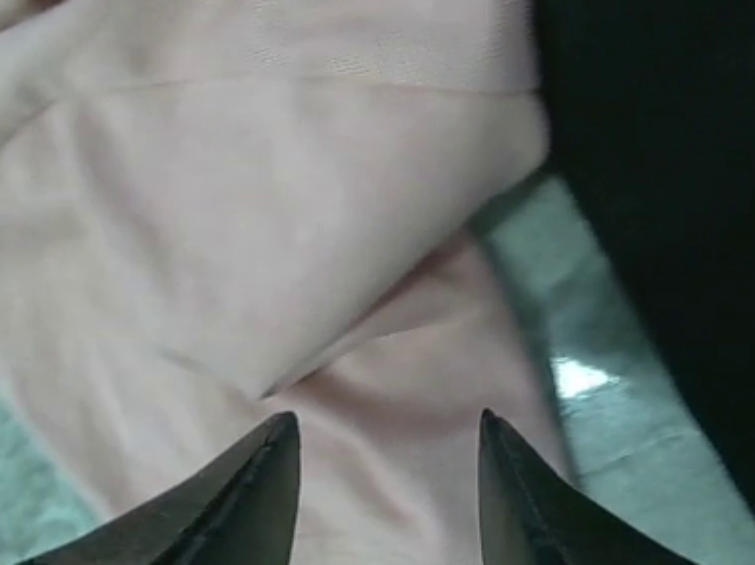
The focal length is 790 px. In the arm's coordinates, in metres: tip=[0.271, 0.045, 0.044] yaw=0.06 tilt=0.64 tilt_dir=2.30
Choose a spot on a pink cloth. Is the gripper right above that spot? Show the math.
Pink cloth: at (154, 192)
Going straight down, the gripper lands at: (453, 369)
Offset right in the image ≈ -0.060 m
Offset up in the image ≈ 0.039 m
Image right, in the arm's axes = (cos(yaw), sin(yaw)) = (cos(0.06), sin(0.06)) = (0.998, 0.060)
Image up, in the arm's axes = (-sin(yaw), cos(yaw)) = (-0.060, 0.998)
Move = offset right * image right + offset up * image up = -0.060 * (0.998, 0.060) + 0.039 * (-0.060, 0.998) = (-0.062, 0.035) m
Target = tip + move = (0.271, 0.045) + (-0.062, 0.035) = (0.209, 0.080) m
Length of the move = sqrt((-0.062)^2 + 0.035^2) = 0.071 m
Lined up (within 0.02 m)? 0.071 >= 0.02, so no
